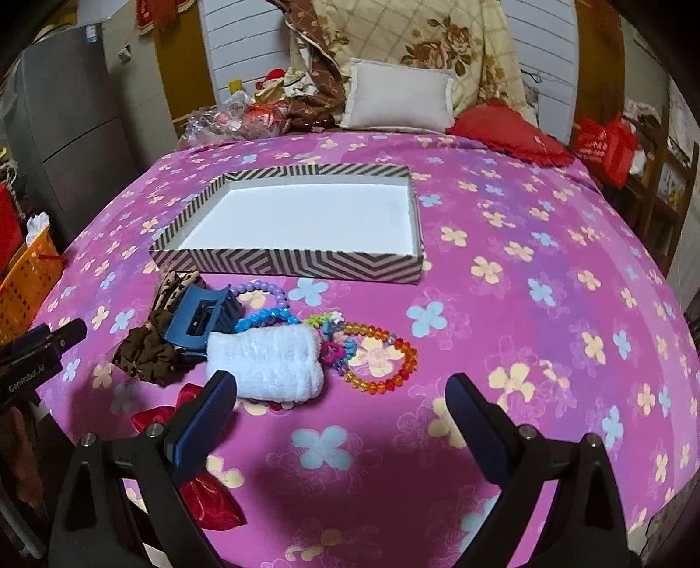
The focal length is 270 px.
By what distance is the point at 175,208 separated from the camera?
44.0cm

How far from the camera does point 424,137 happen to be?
1.684 feet

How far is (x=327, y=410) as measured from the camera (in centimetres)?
18.2

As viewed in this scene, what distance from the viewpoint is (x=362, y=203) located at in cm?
36.3

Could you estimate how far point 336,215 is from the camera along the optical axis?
34.6 centimetres

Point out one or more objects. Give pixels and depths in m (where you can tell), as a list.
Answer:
- blue bead bracelet (263,317)
- red bow (215,498): 0.127 m
- striped box (306,264): 0.256 m
- purple bead bracelet (264,287)
- brown scrunchie (147,352): 0.184 m
- red cushion (508,131): 0.546 m

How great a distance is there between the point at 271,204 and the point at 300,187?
0.064 m

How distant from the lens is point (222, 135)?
79.8cm

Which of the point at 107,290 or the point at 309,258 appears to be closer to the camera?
the point at 309,258

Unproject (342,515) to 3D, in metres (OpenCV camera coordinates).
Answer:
(0.003, 0.139, 0.130)

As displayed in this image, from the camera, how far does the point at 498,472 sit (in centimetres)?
5.8

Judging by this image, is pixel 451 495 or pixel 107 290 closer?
pixel 451 495

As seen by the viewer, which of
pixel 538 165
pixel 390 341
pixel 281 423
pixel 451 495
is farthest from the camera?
pixel 538 165

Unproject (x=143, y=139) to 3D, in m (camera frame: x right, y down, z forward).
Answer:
(-1.269, -1.048, 1.168)

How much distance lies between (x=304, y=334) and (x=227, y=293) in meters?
0.092

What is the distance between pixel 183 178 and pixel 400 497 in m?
0.773

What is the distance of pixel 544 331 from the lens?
201 mm

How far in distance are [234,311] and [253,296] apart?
3.9 centimetres
